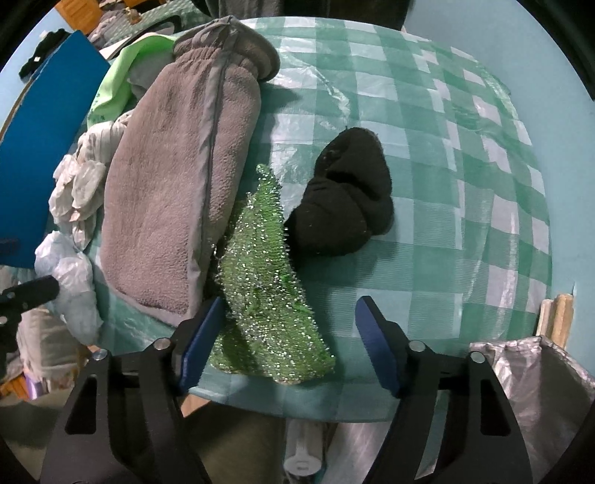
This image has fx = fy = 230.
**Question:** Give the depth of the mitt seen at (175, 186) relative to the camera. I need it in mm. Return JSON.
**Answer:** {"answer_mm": 116}

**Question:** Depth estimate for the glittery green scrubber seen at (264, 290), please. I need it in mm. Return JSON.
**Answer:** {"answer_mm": 94}

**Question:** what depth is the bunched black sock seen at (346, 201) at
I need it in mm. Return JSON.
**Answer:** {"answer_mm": 105}

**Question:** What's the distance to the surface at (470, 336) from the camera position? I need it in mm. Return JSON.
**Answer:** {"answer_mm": 114}

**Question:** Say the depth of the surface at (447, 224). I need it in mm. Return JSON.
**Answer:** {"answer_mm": 129}

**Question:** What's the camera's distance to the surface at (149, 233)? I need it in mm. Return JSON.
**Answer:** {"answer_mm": 114}

